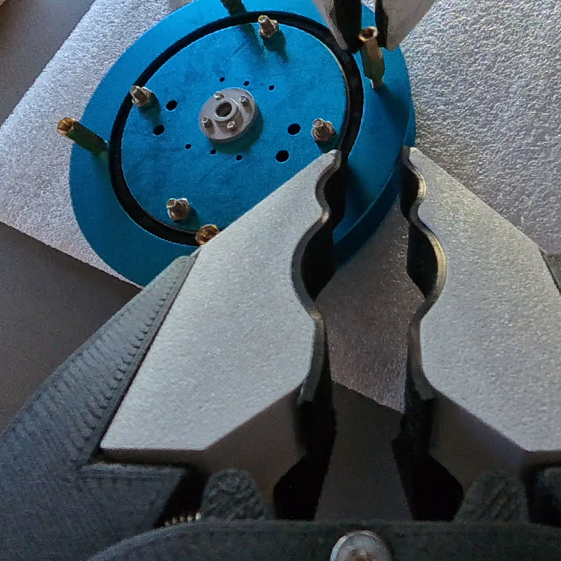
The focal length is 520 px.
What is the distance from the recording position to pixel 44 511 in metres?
0.069

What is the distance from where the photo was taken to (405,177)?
0.389 ft

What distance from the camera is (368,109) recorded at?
15.7cm

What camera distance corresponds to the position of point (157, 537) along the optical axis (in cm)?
6.0

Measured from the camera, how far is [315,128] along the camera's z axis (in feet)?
0.511

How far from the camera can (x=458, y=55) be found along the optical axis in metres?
0.171

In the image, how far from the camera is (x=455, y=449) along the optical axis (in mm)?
71

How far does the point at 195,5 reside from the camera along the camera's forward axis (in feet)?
0.638

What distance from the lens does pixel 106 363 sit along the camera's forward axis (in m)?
0.084
